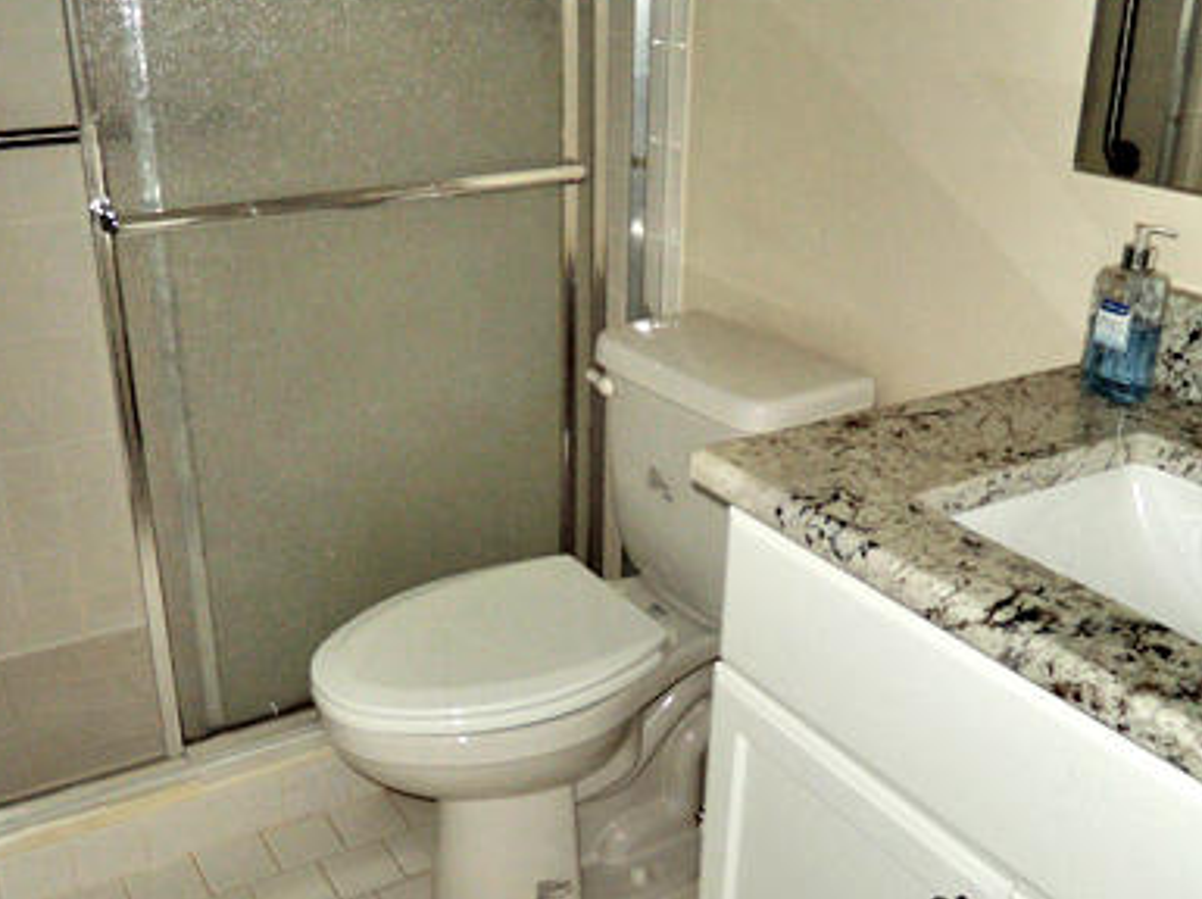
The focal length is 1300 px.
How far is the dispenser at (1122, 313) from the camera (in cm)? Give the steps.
Opposite edges: (1142, 223), (1112, 401)
Real size ≈ 17.4 cm
Apparent size = sqrt((1142 - 1112)^2 + (401 - 223)^2) = 181 px
Distance from the camera = focal length * real size / apparent size = 1300 * 17.4 / 181 = 125.0 cm
